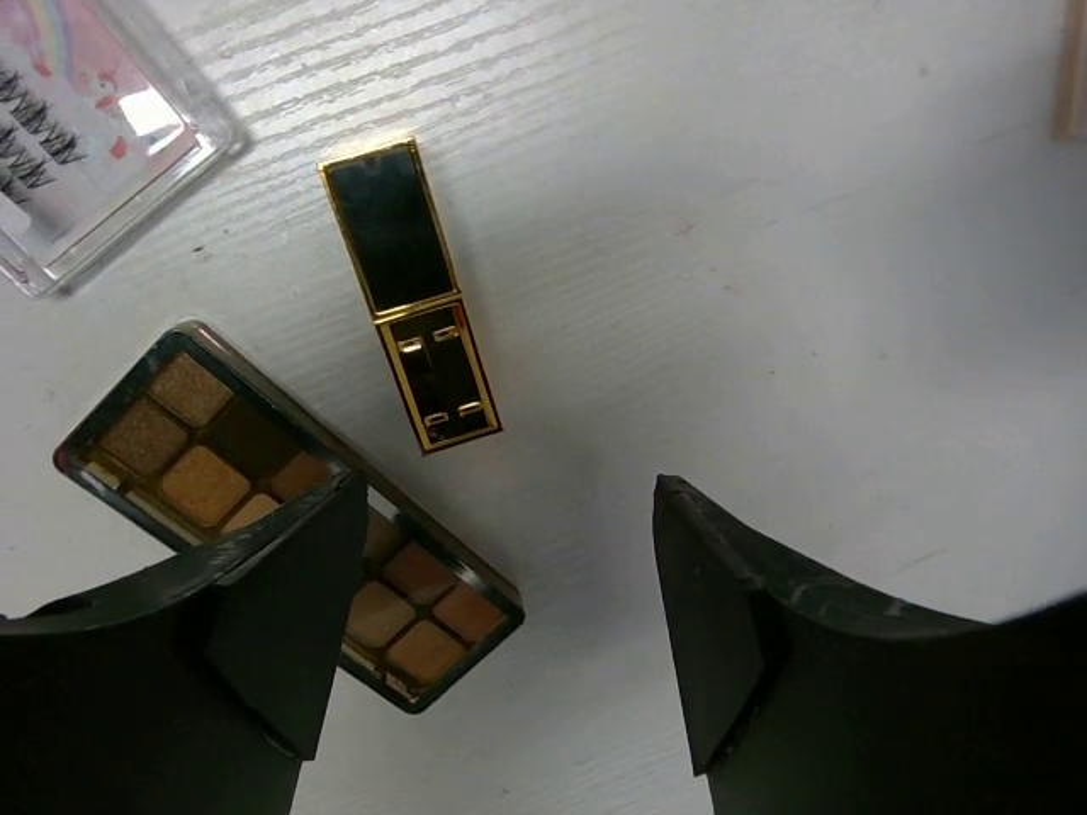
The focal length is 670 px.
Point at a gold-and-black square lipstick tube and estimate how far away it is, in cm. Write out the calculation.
Position in the image: (379, 194)
Edges: (367, 154), (455, 443)
Apparent span = sqrt((455 - 367)**2 + (443 - 154)**2) = 302 px
Real span ~ 7.3 cm
Distance from the camera = focal length * real span / apparent span = 670 * 7.3 / 302 = 16.2 cm
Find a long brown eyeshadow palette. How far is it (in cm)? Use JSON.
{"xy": [194, 449], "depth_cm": 17.9}
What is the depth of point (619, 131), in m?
0.175
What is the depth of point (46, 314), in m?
0.168
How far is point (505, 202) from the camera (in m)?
0.177
